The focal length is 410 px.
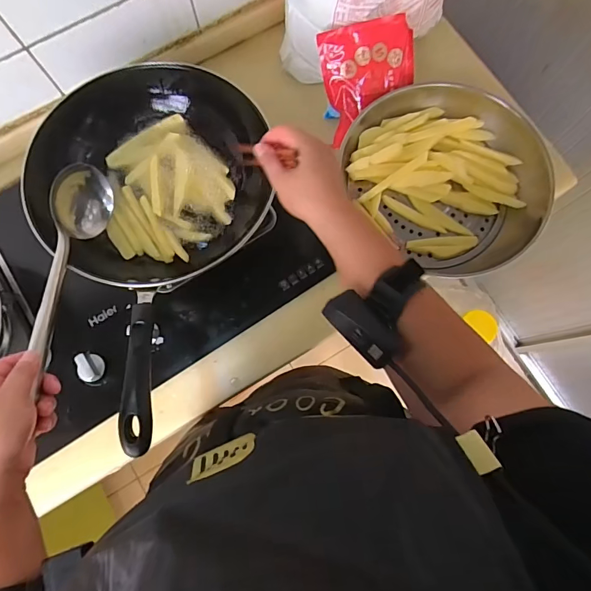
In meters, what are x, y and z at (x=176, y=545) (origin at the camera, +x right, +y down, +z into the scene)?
(-0.052, 0.109, 0.179)

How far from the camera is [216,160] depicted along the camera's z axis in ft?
2.009

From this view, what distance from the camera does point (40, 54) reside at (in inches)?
23.56

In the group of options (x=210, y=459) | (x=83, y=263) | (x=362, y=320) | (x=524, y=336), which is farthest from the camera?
(x=524, y=336)

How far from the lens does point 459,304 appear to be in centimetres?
119.2

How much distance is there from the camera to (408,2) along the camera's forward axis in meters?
0.618

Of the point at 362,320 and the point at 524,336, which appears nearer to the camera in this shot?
the point at 362,320

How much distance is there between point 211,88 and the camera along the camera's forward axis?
57.9cm

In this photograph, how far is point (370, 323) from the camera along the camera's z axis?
0.354 meters

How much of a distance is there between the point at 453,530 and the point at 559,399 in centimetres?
148.5

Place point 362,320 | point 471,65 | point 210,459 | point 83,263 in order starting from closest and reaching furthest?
1. point 210,459
2. point 362,320
3. point 83,263
4. point 471,65

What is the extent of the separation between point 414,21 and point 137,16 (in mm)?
431

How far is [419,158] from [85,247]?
50.6 centimetres

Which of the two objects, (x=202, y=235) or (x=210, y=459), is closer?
(x=210, y=459)

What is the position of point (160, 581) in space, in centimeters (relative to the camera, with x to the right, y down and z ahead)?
(-5.3, 11.2, 16.0)

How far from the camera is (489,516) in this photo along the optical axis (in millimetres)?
178

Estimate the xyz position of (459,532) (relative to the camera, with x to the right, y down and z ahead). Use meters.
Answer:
(0.070, 0.101, 0.174)

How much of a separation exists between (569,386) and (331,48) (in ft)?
4.486

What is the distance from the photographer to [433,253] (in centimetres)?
64.1

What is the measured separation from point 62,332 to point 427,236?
596mm

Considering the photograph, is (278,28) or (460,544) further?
(278,28)

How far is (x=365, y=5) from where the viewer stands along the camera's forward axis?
1.893 feet

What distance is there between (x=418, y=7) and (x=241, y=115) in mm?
335
